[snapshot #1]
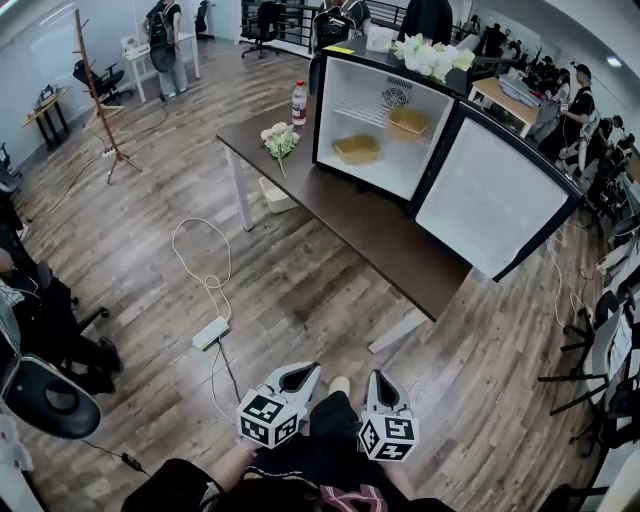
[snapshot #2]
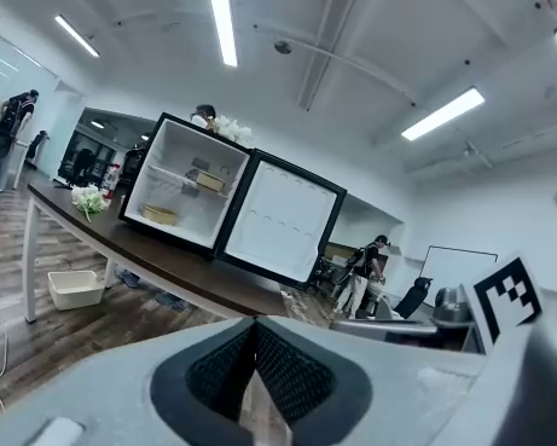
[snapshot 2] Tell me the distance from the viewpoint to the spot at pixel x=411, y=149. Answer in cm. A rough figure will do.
316 cm.

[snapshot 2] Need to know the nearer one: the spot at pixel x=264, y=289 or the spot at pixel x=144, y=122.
The spot at pixel x=264, y=289.

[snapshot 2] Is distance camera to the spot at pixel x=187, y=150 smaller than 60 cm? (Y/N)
N.

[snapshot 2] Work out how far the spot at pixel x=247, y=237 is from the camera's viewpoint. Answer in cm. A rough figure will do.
70 cm.

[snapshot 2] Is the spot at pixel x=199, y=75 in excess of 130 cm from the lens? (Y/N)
Y.

